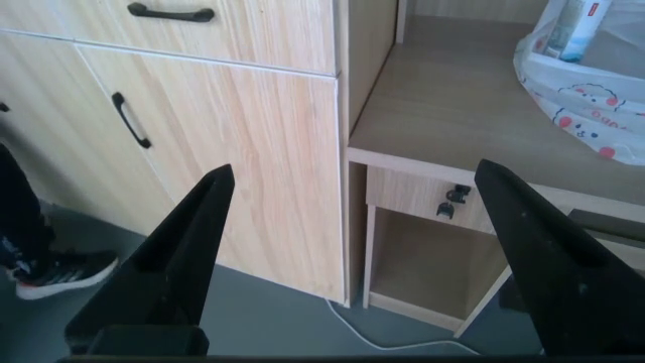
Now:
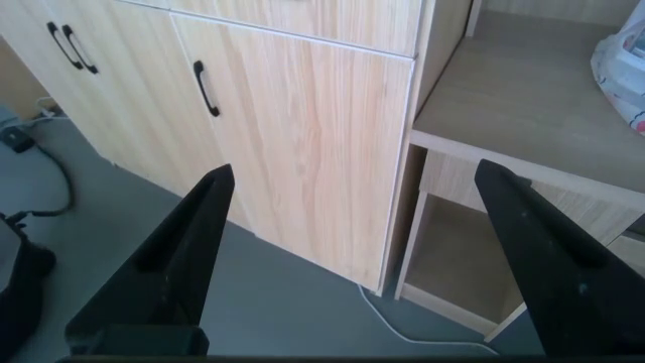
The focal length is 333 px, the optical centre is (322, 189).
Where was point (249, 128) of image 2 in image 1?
[185, 157]
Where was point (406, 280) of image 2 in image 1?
[371, 290]
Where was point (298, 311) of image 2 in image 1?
[267, 335]
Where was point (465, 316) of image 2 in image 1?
[432, 316]
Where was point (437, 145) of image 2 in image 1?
[375, 160]
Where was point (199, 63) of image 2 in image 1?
[117, 94]
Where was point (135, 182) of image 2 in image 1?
[79, 219]
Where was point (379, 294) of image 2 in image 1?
[347, 306]
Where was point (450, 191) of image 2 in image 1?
[396, 202]
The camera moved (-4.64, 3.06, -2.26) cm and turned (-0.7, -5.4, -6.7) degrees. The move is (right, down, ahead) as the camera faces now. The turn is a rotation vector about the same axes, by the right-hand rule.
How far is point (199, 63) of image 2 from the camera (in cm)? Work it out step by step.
Match in image 1: (117, 94)
Lens distortion: small
Corrected for the turn = (117, 94) rotated by (0.7, 5.4, 6.7) degrees = (169, 74)
Disparity in x = 169 − 199 = -30 px
Pixels from centre = 169 − 322 = -153 px
Depth = (focal length × move right − pixels from centre × move ahead) ÷ disparity = (333 × (-4.64) − (-153) × (-2.26)) ÷ (-30) = (-1545.12 − 345.78) ÷ (-30) = -1890.9 ÷ (-30) = 63.0 cm
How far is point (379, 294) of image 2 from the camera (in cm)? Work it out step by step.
Match in image 1: (347, 306)
Lens distortion: small
Corrected for the turn = (347, 306) rotated by (0.7, 5.4, 6.7) degrees = (365, 307)
Disparity in x = 365 − 379 = -14 px
Pixels from centre = 365 − 322 = 43 px
Depth = (focal length × move right − pixels from centre × move ahead) ÷ disparity = (333 × (-4.64) − 43 × (-2.26)) ÷ (-14) = (-1545.12 − (-97.18)) ÷ (-14) = -1447.94 ÷ (-14) = 103.4 cm
